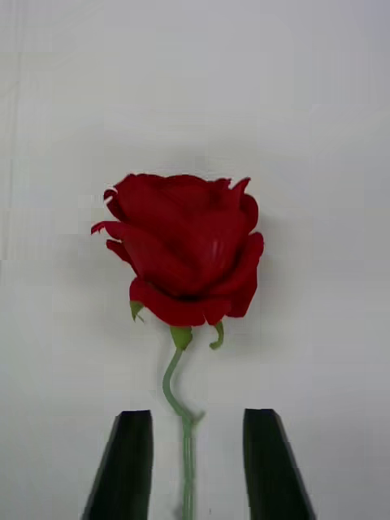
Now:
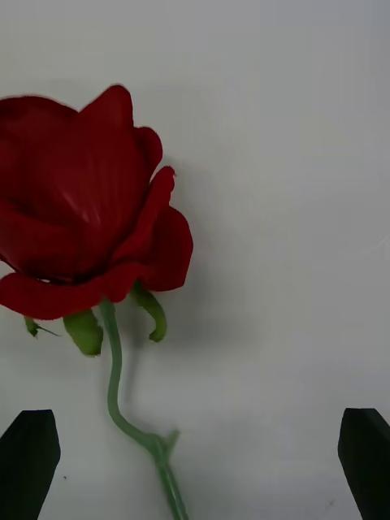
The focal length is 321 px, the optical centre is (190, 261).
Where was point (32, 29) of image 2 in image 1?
[196, 165]
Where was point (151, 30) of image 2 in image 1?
[292, 170]
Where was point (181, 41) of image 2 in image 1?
[316, 180]
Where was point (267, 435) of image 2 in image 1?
[374, 503]
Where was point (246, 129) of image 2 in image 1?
[367, 257]
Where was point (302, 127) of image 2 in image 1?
out of view
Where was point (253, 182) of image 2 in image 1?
[371, 301]
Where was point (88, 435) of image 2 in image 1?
[232, 487]
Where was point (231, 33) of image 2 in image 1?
[358, 176]
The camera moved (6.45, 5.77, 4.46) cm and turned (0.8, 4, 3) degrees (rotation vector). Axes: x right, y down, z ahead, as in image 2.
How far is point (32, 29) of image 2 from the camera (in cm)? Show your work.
Same point in image 1: (196, 165)
Lens distortion: small
Corrected for the turn = (196, 165) rotated by (-0.8, -4, -3) degrees = (169, 170)
Disparity in y = 170 - 29 = 141 px
Pixels from centre = 170 - 261 = -91 px
Depth = (focal length * move down - pixels from centre * move ahead) / disparity = (321 * 5.77 - (-91) * 4.46) / 141 = (1852.17 - (-405.86)) / 141 = 2258.03 / 141 = 16.0 cm
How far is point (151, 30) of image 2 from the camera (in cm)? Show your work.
Same point in image 1: (292, 170)
Lens distortion: small
Corrected for the turn = (292, 170) rotated by (-0.8, -4, -3) degrees = (263, 172)
Disparity in y = 172 - 30 = 142 px
Pixels from centre = 172 - 261 = -89 px
Depth = (focal length * move down - pixels from centre * move ahead) / disparity = (321 * 5.77 - (-89) * 4.46) / 142 = (1852.17 - (-396.94)) / 142 = 2249.11 / 142 = 15.8 cm
